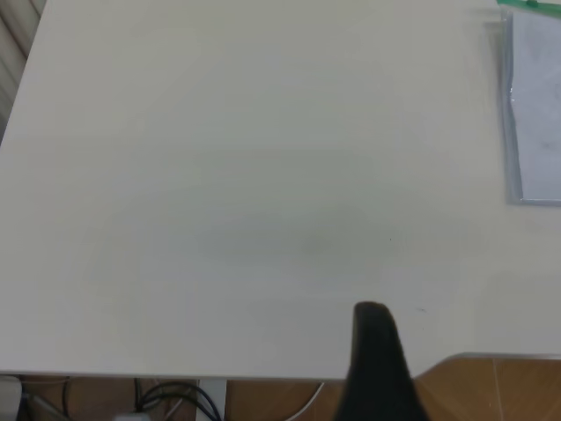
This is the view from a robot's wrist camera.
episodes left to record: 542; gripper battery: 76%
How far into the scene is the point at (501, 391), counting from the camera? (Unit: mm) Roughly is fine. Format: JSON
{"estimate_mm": 1195}
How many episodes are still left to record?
There are 542 episodes left to record.
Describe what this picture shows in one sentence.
A wrist or gripper camera looks down on a mostly bare, pale tabletop, with a flat whitish item at the right side and cables below the table's near edge.
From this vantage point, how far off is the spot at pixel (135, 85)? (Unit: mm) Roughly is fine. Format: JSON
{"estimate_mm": 575}
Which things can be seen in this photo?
A pale tabletop, a clear-edged flat item with a white face, a bit of something green, some cables and a dark gripper finger are in view.
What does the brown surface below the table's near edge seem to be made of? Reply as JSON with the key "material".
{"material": "wood or wood-look material"}
